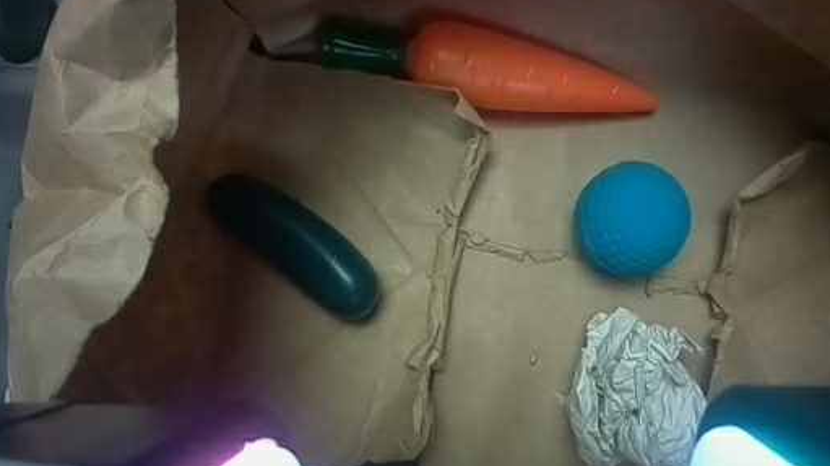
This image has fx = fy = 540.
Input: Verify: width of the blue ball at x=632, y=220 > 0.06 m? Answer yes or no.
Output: no
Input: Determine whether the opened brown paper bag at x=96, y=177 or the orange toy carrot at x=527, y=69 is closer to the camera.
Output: the opened brown paper bag
